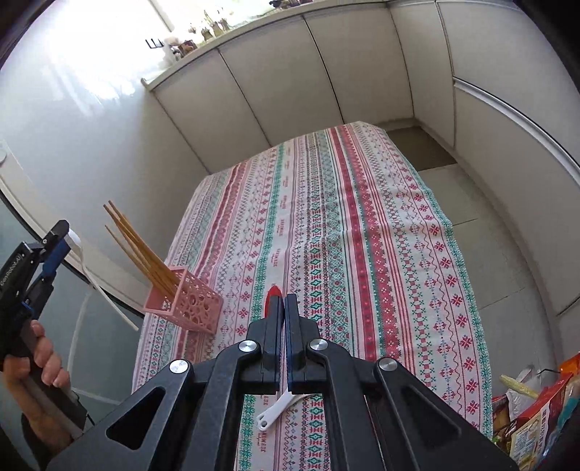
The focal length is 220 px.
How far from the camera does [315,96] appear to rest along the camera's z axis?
2.873 feet

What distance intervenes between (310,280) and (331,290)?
0.038 meters

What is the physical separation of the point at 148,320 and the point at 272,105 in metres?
1.008

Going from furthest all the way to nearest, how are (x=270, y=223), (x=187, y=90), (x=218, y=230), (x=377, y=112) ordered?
(x=377, y=112)
(x=187, y=90)
(x=218, y=230)
(x=270, y=223)

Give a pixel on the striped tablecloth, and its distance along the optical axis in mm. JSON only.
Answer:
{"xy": [363, 217], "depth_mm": 360}

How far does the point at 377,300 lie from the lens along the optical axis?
0.883 feet

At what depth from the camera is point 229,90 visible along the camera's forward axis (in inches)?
33.15

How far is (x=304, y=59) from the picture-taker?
2.381 feet

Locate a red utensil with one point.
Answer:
(271, 292)

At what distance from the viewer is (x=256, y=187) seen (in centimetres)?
54.2

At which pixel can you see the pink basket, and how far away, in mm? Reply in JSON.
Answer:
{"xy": [189, 308], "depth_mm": 289}

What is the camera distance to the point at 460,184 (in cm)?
65.4

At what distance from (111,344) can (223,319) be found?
35.6 centimetres

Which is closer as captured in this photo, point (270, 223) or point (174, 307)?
point (174, 307)

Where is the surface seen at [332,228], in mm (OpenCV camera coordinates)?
(84, -28, 373)

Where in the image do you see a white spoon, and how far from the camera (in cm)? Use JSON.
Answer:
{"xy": [276, 411], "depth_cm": 22.1}

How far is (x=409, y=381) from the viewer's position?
0.055m

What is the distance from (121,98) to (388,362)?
1125 mm

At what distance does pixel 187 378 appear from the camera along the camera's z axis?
6.1 cm

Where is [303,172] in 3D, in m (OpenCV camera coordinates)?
(0.048, -0.170, 0.502)
